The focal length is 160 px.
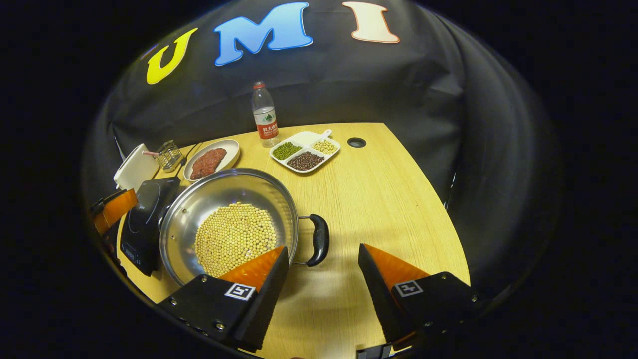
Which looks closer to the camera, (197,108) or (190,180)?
(190,180)

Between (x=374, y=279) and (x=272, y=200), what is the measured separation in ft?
0.74

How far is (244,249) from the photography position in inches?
9.42

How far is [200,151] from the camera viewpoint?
433mm

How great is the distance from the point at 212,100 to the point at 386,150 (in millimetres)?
650

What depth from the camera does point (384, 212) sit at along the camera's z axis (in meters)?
0.28

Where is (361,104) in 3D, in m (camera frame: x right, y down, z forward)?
(0.146, -0.313, 0.488)

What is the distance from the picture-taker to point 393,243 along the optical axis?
0.23 metres

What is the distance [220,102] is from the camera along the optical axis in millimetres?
446

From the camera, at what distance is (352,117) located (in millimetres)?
530

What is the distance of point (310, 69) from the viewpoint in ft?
1.26

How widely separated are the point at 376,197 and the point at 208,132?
69.9 cm

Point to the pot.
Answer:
(229, 224)

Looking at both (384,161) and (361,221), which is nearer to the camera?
(361,221)

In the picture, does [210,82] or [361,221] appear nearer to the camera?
[361,221]

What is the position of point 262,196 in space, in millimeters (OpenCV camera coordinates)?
(-107, 27, 285)

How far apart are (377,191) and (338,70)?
1.440 ft

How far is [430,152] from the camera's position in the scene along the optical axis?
55.8 cm
